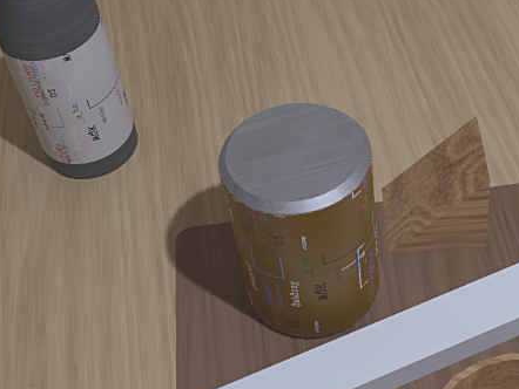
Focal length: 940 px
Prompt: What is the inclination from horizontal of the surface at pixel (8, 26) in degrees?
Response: 62

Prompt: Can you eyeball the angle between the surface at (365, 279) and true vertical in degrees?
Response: 0

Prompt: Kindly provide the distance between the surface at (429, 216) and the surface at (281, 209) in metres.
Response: 0.126

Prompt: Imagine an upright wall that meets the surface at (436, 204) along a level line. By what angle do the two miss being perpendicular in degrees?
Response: 45

